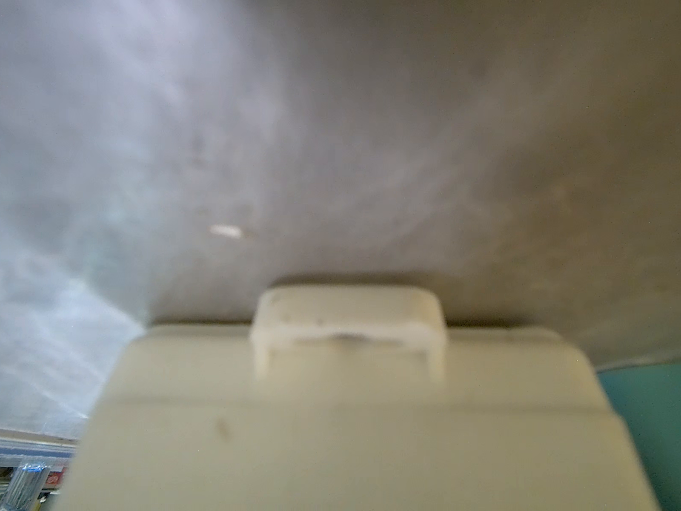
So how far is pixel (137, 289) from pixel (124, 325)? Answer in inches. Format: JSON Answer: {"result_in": 1.0}
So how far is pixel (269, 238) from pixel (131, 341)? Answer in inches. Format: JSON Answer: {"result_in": 1.8}
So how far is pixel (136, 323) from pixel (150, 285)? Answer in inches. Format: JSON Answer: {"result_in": 1.0}
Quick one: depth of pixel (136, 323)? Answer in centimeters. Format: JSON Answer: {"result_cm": 8.1}
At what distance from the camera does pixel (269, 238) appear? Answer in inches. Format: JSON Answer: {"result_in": 2.1}
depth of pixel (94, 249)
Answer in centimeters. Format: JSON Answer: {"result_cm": 5.4}
